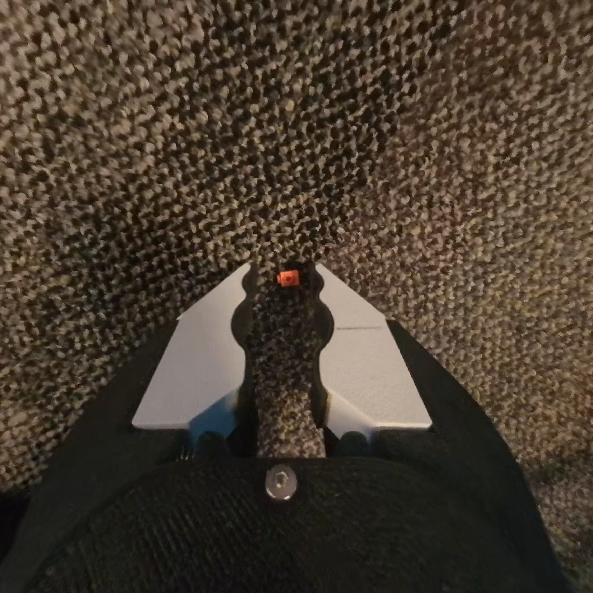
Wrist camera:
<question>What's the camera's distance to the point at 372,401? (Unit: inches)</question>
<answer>About 2.7 in.</answer>
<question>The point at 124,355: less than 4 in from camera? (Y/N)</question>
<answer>N.</answer>
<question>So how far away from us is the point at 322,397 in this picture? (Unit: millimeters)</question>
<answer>About 72 mm.</answer>
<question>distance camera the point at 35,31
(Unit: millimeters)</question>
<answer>About 114 mm.</answer>
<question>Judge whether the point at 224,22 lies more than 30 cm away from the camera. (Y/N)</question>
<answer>N.</answer>
